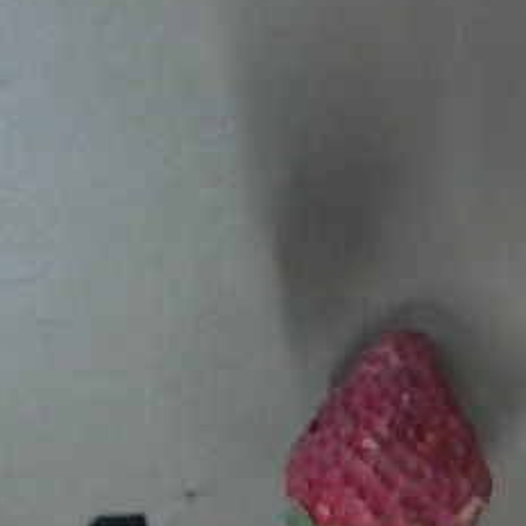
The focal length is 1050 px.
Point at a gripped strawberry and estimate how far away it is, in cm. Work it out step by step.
Position in the image: (388, 479)
Edge pixels: (315, 416), (485, 501)
Size in the image = √((485 - 315)² + (501 - 416)²) = 190 px
Actual size ≈ 2.9 cm
Depth = focal length · actual size / size in the image = 1050 · 2.9 / 190 = 16.0 cm
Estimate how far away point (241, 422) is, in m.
0.182
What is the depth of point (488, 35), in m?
0.155
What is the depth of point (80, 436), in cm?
18.2
